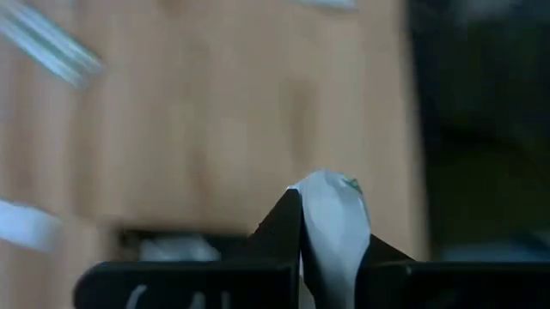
> Tell me the distance from the viewpoint to the surface at 28,287. No need to be exact. Answer in a sentence.
From where the picture was taken, the surface at 28,287 is about 24 cm away.
> Kindly provide the distance between the surface at 233,173 and the surface at 387,207. No need to be exact. Answer in a sentence.
The estimated distance from the surface at 387,207 to the surface at 233,173 is 16 cm.
> Taking 20 cm as the threshold, is the surface at 387,207 beyond it from the camera? True or false?
True
> What's the range from the camera to the surface at 22,222? No need to be exact. Answer in a sentence.
Relative to the camera, the surface at 22,222 sits at a depth of 25 cm.
